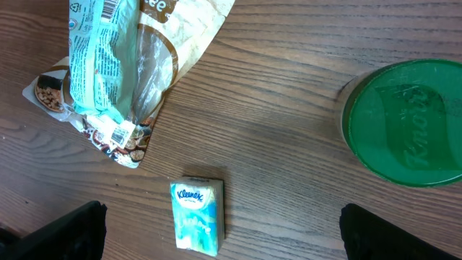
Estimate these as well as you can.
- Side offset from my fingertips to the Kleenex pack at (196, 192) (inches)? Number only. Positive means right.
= -1.3
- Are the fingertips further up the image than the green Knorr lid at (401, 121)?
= no
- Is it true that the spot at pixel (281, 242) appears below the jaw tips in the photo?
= yes
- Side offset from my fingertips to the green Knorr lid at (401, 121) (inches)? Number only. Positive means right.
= 3.5
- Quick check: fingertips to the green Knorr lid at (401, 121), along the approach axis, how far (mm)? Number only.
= 38
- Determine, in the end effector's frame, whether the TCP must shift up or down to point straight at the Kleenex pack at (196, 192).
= down
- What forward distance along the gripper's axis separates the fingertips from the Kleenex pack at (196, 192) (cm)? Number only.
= 11.3
